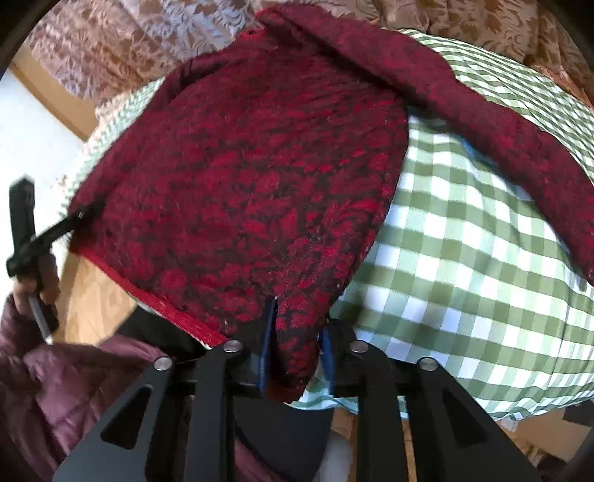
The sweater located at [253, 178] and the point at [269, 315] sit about 0.107 m from each other.
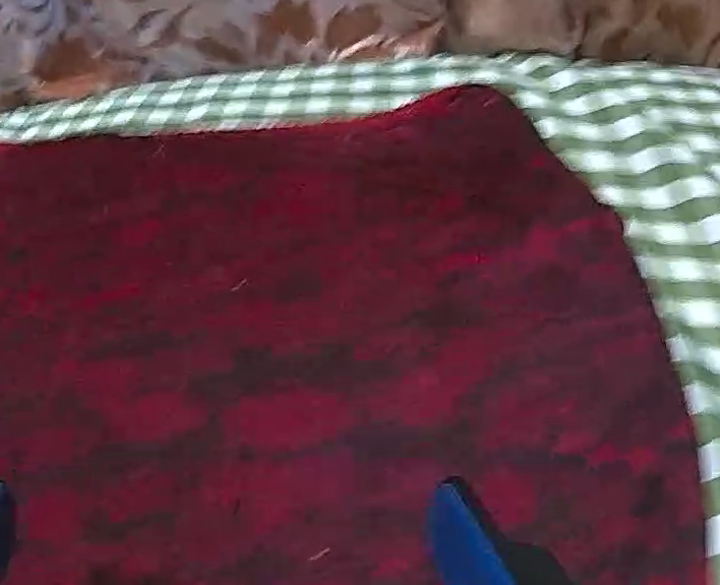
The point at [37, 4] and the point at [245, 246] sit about 0.395 m from each other.
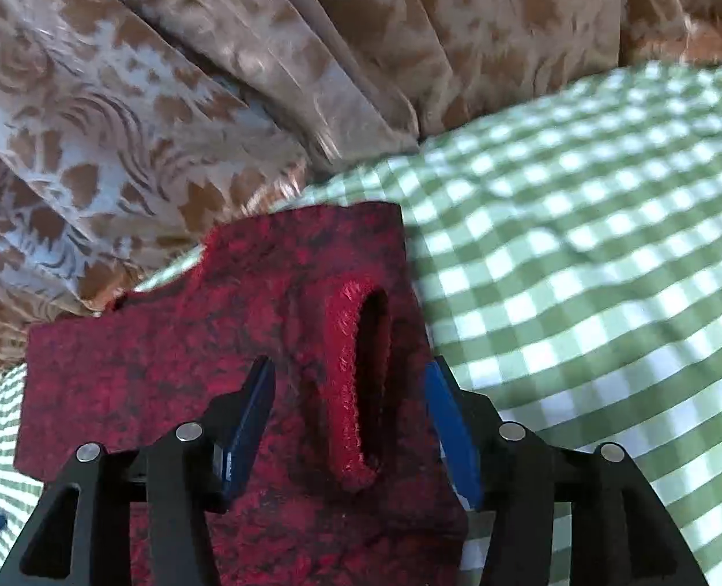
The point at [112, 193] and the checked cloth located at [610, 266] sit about 0.408 m from each other.
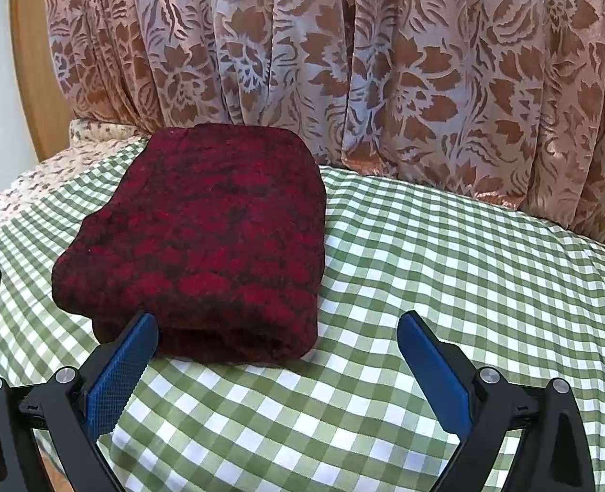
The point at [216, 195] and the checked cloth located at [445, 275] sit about 0.258 m from each other.
